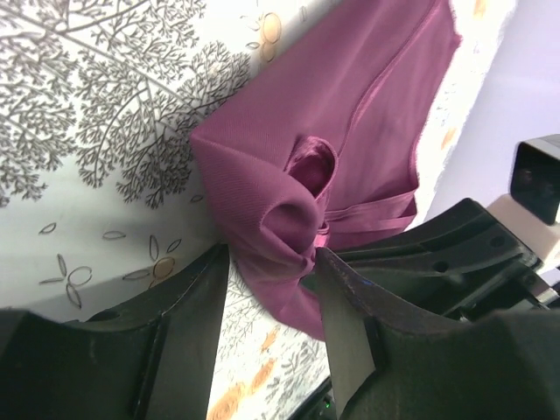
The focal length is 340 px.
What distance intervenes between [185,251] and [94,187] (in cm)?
4.8

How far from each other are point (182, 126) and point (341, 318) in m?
0.07

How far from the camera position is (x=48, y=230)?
0.09 meters

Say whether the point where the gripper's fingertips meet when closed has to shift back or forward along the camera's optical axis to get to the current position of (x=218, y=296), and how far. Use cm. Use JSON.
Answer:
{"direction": "back", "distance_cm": 1.9}

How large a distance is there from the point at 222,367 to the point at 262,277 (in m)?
0.07

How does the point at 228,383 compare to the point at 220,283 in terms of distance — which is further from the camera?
the point at 228,383

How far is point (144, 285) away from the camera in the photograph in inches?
4.84

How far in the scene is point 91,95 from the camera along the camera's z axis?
0.08 metres

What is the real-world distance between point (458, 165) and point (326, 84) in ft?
1.82

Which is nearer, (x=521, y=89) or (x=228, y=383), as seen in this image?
(x=228, y=383)

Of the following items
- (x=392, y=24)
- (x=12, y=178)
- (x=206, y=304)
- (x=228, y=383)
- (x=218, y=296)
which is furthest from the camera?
(x=228, y=383)

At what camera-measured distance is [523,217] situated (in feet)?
0.69

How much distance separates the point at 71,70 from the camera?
0.08 metres

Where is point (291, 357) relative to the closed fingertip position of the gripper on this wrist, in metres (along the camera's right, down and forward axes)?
(0.018, 0.108, 0.149)

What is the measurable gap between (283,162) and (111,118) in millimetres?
59

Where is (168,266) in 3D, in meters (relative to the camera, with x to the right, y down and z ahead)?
(-0.039, 0.020, 0.129)

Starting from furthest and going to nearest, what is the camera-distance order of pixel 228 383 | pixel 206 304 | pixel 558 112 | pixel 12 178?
pixel 558 112
pixel 228 383
pixel 206 304
pixel 12 178

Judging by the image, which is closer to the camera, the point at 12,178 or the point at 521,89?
the point at 12,178

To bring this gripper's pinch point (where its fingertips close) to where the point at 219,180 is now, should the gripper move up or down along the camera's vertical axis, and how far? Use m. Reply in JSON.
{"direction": "up", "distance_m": 0.028}

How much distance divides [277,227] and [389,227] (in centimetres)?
16.5

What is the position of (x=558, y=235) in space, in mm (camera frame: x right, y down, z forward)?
(163, 13, 193)

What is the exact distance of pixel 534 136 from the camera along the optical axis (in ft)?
1.79

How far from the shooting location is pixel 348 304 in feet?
0.28

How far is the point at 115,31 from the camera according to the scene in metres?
0.08

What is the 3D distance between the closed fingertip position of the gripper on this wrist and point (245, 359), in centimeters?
10.5

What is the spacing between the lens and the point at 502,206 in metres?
0.22

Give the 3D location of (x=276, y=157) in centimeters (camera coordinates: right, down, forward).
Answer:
(0.1, -2.0, 12.4)
